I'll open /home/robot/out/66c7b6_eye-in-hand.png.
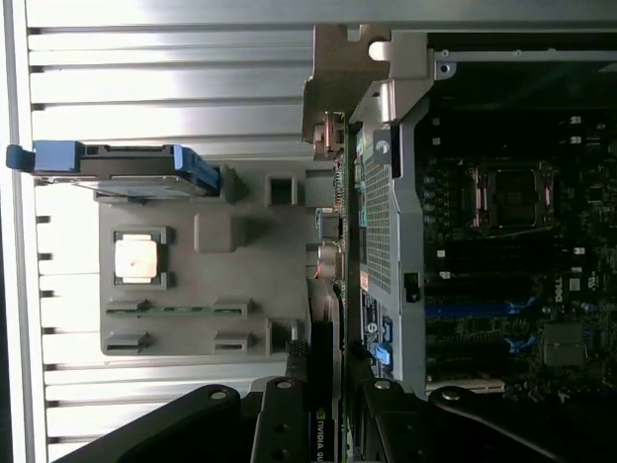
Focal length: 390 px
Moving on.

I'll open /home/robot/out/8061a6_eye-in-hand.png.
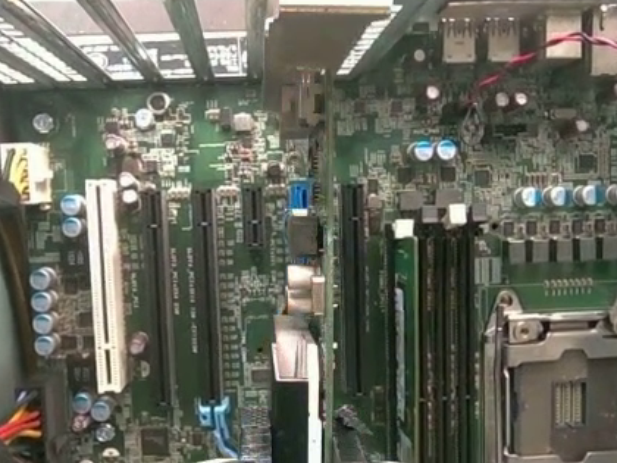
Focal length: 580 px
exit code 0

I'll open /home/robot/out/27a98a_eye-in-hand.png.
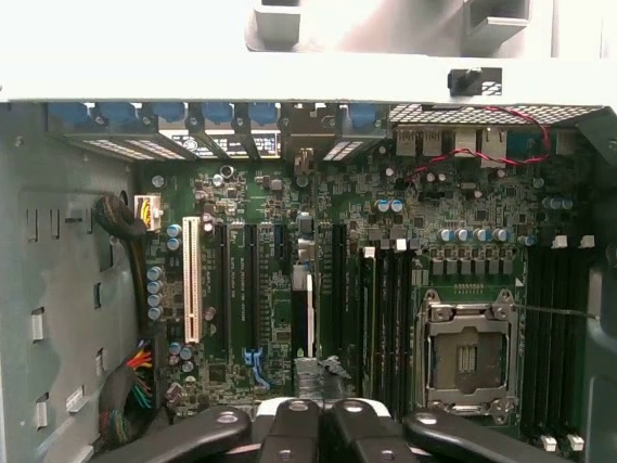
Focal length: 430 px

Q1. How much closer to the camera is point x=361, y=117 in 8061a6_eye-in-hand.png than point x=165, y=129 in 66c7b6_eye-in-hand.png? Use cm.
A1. 17.4

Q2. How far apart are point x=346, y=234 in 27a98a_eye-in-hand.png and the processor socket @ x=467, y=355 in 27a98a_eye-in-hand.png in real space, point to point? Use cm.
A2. 12.8

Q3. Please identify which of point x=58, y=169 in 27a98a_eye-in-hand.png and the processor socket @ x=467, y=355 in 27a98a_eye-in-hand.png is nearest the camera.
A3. point x=58, y=169 in 27a98a_eye-in-hand.png

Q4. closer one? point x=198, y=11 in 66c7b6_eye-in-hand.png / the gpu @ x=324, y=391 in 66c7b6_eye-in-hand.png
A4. gpu @ x=324, y=391 in 66c7b6_eye-in-hand.png

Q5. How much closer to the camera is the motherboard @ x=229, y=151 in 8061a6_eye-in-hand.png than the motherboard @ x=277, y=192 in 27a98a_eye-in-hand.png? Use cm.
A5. 5.9

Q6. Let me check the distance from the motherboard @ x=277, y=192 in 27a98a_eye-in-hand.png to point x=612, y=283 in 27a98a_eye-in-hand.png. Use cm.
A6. 24.3

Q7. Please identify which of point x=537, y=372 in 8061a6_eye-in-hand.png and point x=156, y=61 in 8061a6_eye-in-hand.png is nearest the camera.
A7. point x=156, y=61 in 8061a6_eye-in-hand.png

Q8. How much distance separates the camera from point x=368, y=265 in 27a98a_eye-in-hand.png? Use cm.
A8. 28.5

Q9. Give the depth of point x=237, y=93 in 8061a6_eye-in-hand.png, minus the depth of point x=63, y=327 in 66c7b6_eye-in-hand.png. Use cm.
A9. -17.7

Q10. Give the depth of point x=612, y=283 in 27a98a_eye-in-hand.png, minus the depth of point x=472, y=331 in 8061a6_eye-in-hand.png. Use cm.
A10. 5.0

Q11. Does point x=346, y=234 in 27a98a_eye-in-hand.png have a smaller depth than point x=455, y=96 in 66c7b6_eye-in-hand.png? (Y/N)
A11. Y

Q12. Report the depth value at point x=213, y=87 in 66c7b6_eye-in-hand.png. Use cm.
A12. 42.1

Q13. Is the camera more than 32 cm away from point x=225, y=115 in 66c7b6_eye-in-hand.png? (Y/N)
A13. Y

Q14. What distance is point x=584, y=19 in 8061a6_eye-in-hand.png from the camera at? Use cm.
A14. 22.5

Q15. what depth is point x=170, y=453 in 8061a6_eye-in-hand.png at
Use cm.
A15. 24.4

